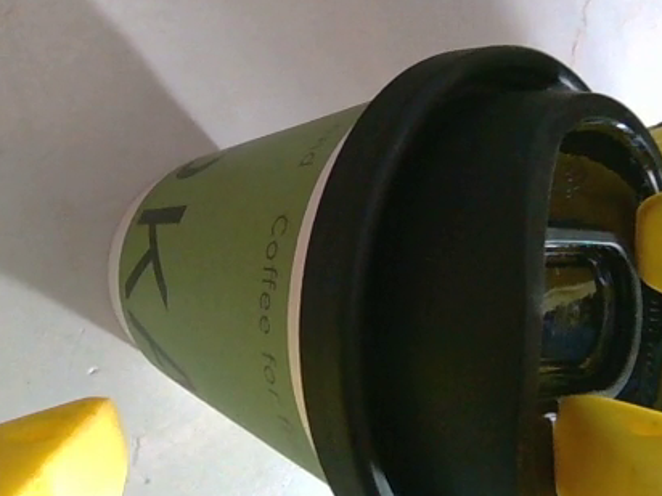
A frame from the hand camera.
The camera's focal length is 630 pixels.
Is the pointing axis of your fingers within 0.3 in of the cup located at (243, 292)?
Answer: No.
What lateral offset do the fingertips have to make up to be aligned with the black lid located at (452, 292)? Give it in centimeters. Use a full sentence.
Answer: Seen from the wrist camera, the black lid located at (452, 292) is offset from the fingertips by 1.5 cm right.
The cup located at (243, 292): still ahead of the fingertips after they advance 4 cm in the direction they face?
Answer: No.
